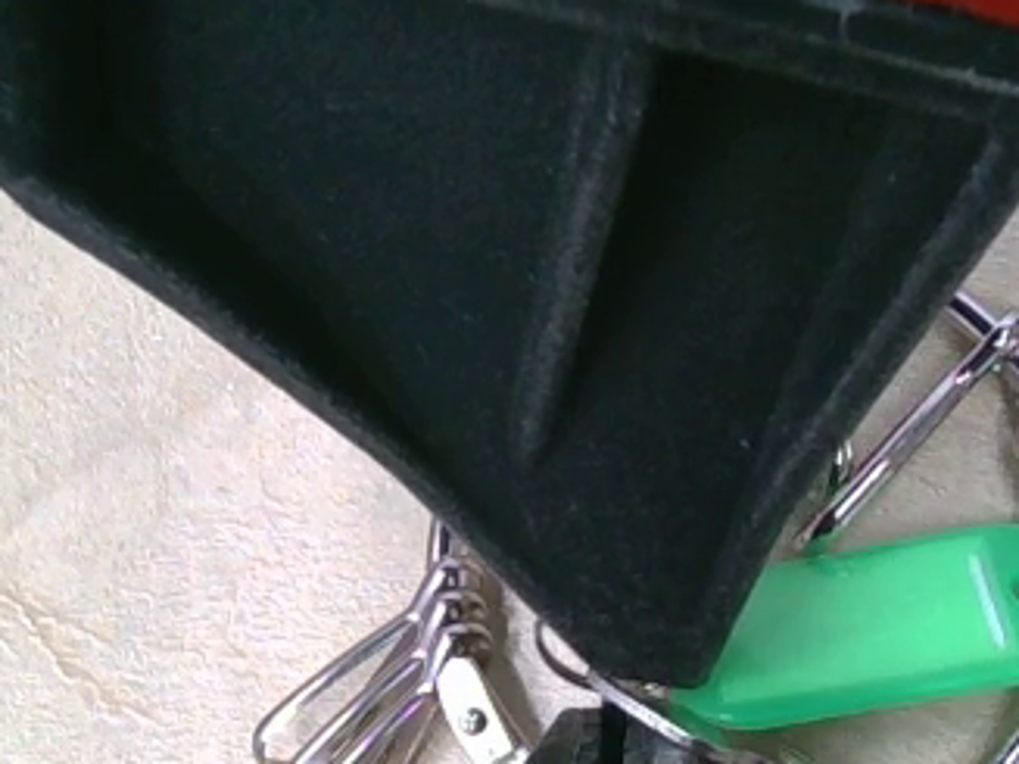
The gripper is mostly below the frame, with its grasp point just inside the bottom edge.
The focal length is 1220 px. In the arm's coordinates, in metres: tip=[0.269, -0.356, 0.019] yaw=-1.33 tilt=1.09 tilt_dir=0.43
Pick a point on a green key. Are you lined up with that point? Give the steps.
Green key: pixel (976, 606)
Where the gripper would land, going straight down: (637, 744)
Offset right in the image ≈ 0.044 m
Offset up in the image ≈ 0.013 m
Image right, in the arm's axes = (cos(yaw), sin(yaw)) = (cos(-1.33), sin(-1.33)) = (0.238, -0.971)
Image up, in the arm's axes = (-sin(yaw), cos(yaw)) = (0.971, 0.238)
Move = offset right · image right + offset up · image up = 0.044 · (0.238, -0.971) + 0.013 · (0.971, 0.238) = (0.023, -0.040) m
Goal = tip + move = (0.269, -0.356) + (0.023, -0.040) = (0.292, -0.396) m
Distance to move = √(0.023² + (-0.040)²) = 0.046 m
Lined up (within 0.02 m)? 0.046 ≥ 0.02, so no
